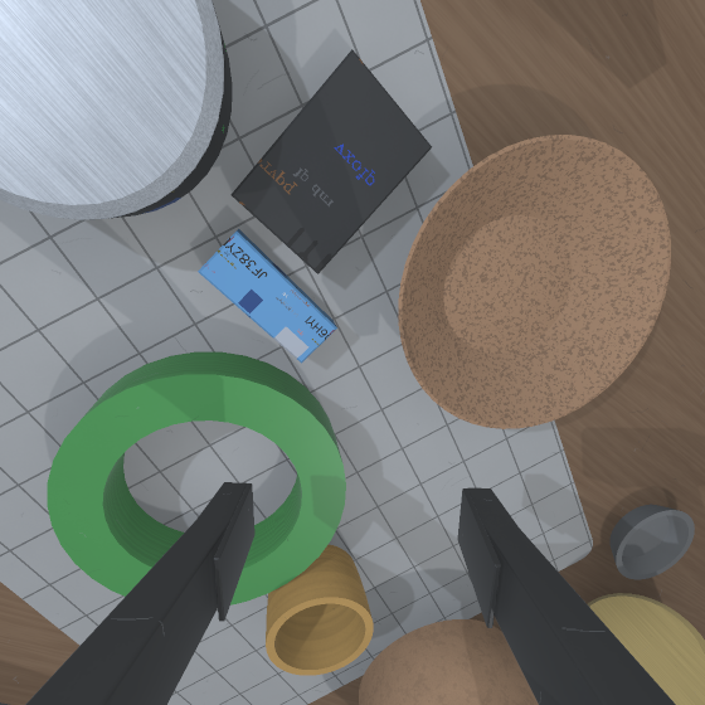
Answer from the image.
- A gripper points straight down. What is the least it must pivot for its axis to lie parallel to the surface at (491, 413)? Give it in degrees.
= 47
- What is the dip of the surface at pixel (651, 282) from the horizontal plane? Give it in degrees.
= 43
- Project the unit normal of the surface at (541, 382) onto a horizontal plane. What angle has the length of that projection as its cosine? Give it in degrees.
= 49
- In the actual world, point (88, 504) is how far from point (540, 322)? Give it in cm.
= 20.0
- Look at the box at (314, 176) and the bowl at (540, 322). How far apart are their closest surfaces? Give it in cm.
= 1.8
